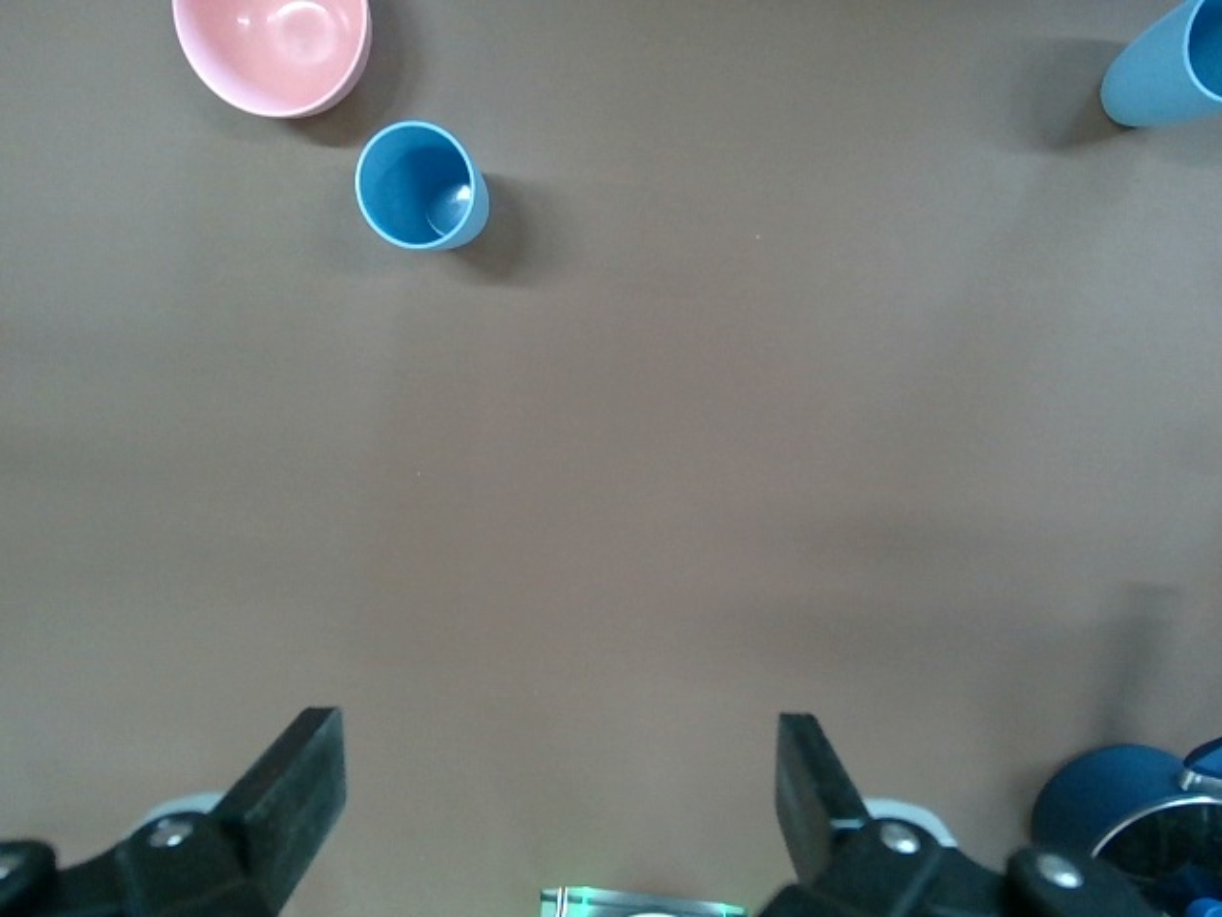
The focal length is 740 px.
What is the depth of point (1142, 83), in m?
0.504
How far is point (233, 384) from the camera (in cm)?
61.5
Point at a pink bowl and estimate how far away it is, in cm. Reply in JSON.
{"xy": [281, 58], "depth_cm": 55.1}
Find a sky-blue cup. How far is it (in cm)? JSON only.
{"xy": [422, 191], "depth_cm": 56.6}
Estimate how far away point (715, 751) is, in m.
0.670
